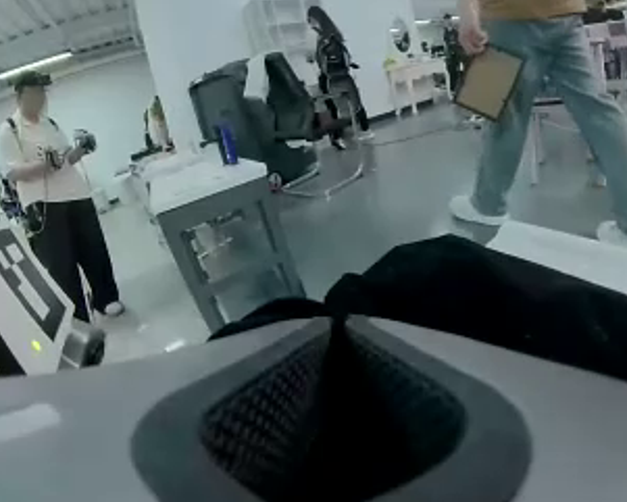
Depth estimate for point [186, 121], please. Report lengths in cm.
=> approx. 246 cm
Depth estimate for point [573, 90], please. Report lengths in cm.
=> approx. 72 cm
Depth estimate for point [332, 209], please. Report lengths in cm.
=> approx. 191 cm
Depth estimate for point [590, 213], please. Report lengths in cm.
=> approx. 104 cm
